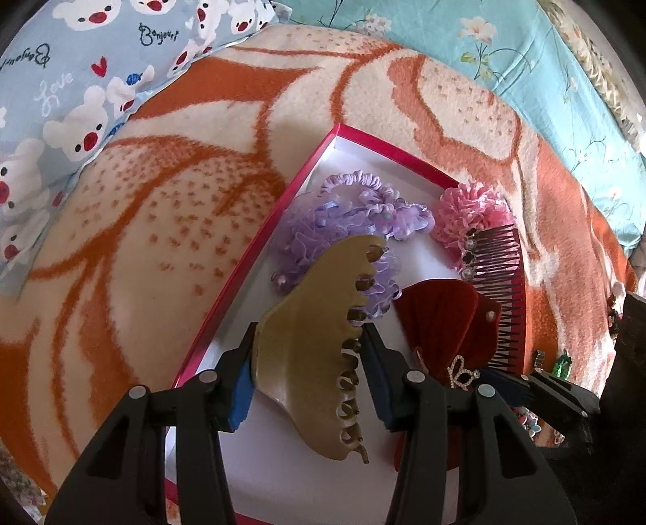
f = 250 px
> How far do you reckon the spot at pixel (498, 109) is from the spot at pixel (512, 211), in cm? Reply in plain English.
It's about 18.8 centimetres.
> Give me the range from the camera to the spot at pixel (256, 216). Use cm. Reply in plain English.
Around 17.0 centimetres.
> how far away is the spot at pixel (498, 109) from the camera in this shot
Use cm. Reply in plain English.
26.0 centimetres, roughly.
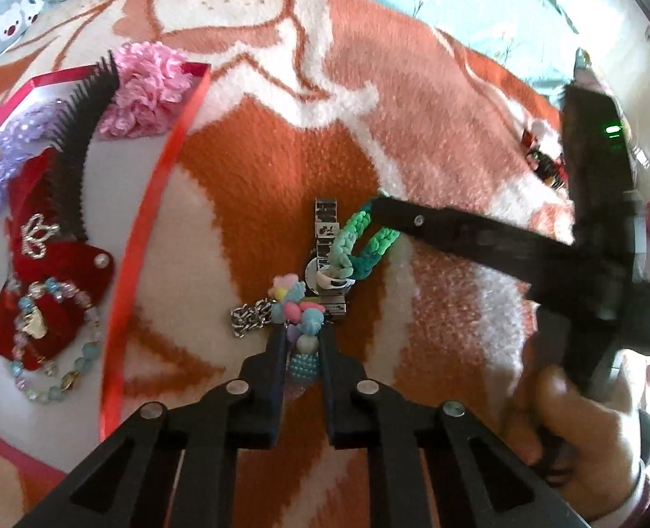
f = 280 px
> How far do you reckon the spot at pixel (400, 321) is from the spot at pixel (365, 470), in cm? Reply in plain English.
It's about 8.8 centimetres.
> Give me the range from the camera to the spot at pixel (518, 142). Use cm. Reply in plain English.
Around 30.6 centimetres.
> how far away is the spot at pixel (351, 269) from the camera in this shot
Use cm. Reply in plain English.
16.3 centimetres, roughly.
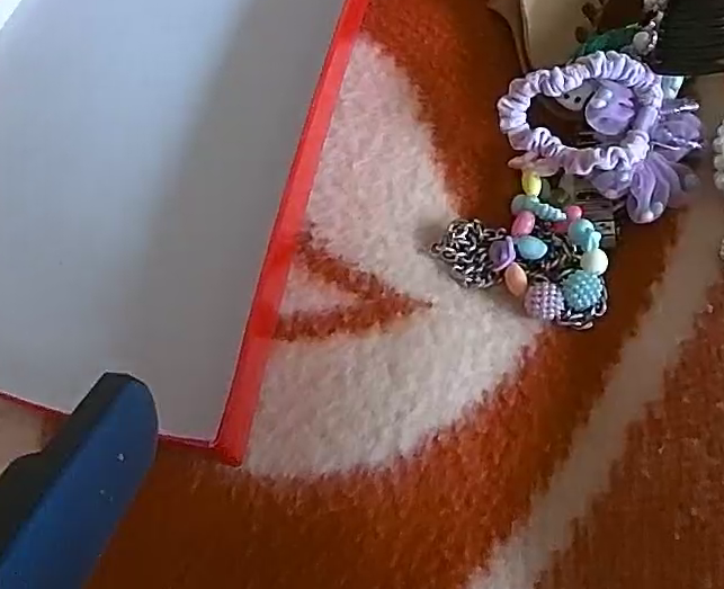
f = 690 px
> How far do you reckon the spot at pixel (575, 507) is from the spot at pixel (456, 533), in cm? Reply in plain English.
It's about 3.7 centimetres.
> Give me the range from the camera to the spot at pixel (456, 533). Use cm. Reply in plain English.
Around 20.1 centimetres.
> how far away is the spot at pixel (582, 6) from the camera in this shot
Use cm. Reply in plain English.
26.8 centimetres, roughly.
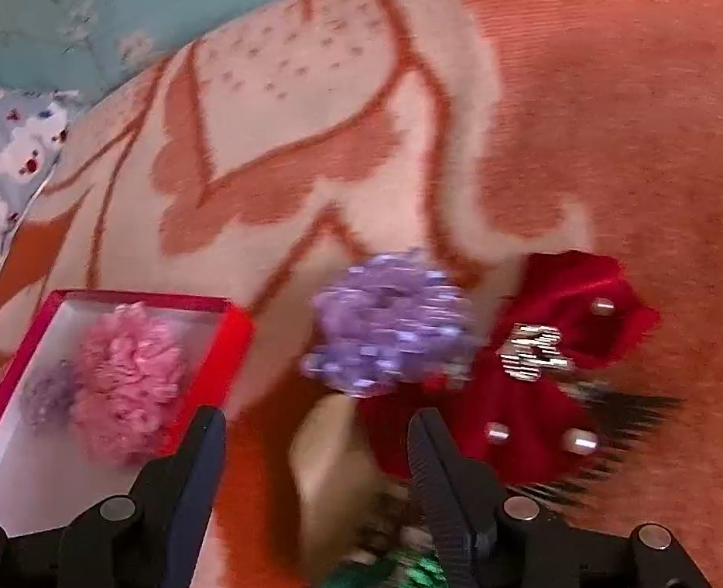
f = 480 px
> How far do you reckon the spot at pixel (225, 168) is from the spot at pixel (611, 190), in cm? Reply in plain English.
It's about 27.1 centimetres.
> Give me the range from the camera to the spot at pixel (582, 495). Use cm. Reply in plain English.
Around 15.1 centimetres.
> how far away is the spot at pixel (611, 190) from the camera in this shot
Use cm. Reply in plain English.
21.3 centimetres, roughly.
